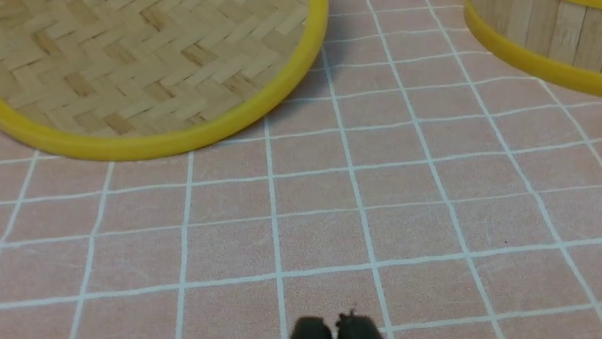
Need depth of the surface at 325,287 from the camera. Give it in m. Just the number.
0.296
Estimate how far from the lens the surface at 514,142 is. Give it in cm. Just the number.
38.7
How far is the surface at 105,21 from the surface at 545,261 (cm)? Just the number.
31.3
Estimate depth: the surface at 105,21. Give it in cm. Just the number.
42.9
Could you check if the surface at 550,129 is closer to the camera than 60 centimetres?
yes
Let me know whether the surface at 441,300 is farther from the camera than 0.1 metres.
yes
